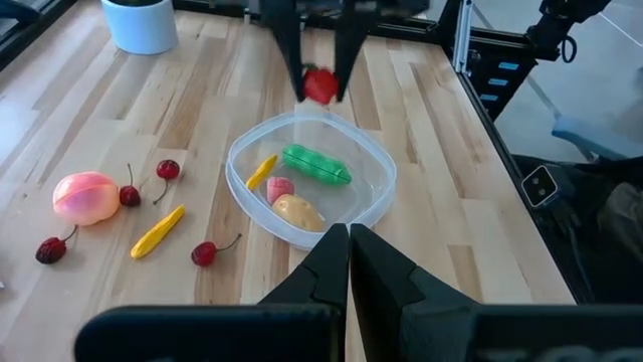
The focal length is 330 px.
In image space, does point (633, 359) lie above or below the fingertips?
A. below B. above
A.
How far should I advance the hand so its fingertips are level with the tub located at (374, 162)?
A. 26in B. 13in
B.
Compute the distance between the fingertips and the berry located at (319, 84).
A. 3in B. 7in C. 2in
B.
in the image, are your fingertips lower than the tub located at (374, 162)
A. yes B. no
A.
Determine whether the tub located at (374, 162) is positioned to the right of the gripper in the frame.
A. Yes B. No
A.
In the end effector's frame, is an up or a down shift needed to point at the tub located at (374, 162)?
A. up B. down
B.
